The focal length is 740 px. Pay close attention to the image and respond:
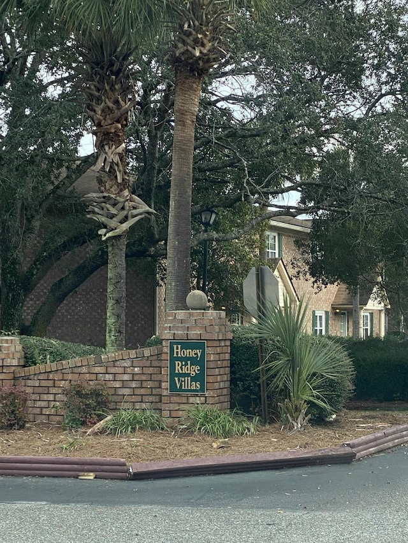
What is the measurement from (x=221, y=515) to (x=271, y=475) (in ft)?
6.54

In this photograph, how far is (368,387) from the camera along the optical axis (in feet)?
53.3

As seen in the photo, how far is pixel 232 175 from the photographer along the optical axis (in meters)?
19.9

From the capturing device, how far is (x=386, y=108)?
1839cm

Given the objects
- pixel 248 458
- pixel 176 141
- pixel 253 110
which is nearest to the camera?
pixel 248 458

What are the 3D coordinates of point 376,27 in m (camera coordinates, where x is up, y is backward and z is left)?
(5.66, -17.23, -4.00)

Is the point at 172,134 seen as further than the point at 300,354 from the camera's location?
Yes

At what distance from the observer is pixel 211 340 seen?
10812mm

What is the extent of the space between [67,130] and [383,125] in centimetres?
706

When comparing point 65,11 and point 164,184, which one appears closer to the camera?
point 65,11

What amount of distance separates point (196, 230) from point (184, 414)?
35.0 ft

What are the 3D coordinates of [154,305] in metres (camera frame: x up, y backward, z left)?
(-1.20, -25.92, 1.72)

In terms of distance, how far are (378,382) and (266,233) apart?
1579 centimetres

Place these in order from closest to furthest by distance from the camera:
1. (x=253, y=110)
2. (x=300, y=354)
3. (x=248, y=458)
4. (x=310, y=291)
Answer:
(x=248, y=458), (x=300, y=354), (x=253, y=110), (x=310, y=291)

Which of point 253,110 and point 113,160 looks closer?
point 113,160

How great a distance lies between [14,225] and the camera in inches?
750

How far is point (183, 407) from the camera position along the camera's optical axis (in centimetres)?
1071

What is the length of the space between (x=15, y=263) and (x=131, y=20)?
29.2 ft

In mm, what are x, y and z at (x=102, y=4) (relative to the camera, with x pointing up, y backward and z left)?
(4367, -12117, 1648)

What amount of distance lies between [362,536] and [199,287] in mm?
18032

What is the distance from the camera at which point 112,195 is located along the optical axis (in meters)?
13.4

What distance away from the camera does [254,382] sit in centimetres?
1141

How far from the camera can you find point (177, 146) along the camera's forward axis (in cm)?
1296
